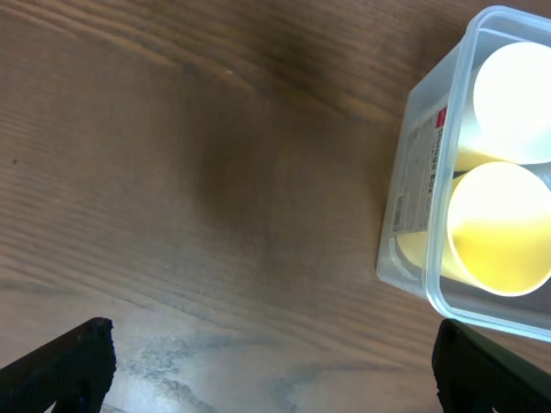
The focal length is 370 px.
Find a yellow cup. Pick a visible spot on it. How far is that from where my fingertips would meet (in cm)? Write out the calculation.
Where the fingertips would meet: at (265, 338), depth ~ 9.5 cm
Yellow cup: at (502, 251), depth ~ 24.3 cm
Ahead = object depth - fingertip depth = 24.3 - 9.5 = 14.8 cm
Right of the fingertips ~ 15.4 cm
Down from the fingertips ~ -0.4 cm
Straight-line distance = sqrt(ahead**2 + right**2 + down**2) = sqrt(14.8**2 + 15.4**2 + (-0.4)**2) = 21.4 cm
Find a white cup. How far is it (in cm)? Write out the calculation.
Pixel: (525, 110)
Edge pixels: (521, 43), (521, 163)
Size in the image = 163 - 43 = 120 px
Real size ~ 7.5 cm
Depth = focal length * real size / size in the image = 370 * 7.5 / 120 = 23.1 cm
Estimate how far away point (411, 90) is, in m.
0.310
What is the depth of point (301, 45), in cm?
30.5
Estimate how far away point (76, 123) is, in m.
0.274
